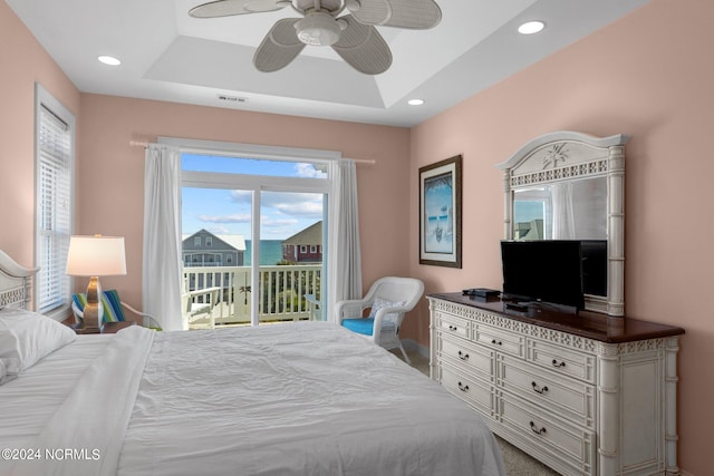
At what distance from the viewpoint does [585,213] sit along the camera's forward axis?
280 centimetres

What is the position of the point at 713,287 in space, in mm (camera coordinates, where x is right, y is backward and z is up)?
(1847, -2166, -254)

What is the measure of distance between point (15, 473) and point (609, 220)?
3.00 m

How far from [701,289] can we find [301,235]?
3.71m

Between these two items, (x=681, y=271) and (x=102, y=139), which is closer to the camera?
(x=681, y=271)

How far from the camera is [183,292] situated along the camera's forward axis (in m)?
4.42

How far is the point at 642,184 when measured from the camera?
99.1 inches

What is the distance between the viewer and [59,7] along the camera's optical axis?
2697 millimetres

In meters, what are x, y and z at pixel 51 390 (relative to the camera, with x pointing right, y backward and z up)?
(-1.22, -1.67, -0.61)

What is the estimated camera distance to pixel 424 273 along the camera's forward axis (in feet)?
16.2

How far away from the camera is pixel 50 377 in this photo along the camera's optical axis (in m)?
1.83

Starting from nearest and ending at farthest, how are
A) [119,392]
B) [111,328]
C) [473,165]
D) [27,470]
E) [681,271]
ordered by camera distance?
1. [27,470]
2. [119,392]
3. [681,271]
4. [111,328]
5. [473,165]

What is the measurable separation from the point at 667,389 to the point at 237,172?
4140 millimetres

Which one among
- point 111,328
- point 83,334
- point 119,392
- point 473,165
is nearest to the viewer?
point 119,392

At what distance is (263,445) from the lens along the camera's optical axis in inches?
51.9

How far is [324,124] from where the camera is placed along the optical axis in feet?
16.0

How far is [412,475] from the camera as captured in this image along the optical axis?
1382 millimetres

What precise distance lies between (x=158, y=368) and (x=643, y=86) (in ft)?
10.3

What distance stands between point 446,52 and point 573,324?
86.6 inches

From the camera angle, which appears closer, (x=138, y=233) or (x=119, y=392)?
(x=119, y=392)

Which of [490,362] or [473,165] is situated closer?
[490,362]

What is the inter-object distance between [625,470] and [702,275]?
1107 millimetres

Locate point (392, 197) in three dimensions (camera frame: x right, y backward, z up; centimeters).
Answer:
(44, -520, 50)
